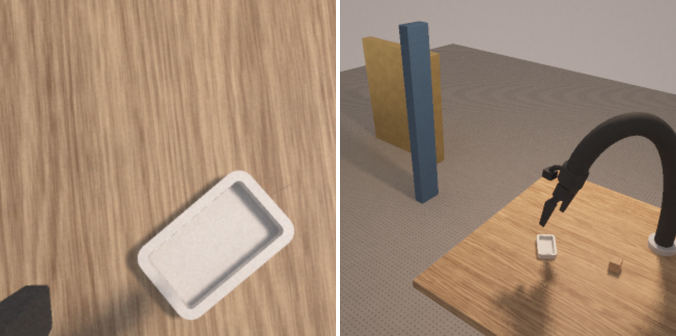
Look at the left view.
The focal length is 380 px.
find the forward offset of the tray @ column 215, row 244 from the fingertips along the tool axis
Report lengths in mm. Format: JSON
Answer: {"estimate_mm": 124}
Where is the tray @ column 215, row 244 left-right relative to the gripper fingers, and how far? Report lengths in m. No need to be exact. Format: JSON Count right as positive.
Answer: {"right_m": 0.02}
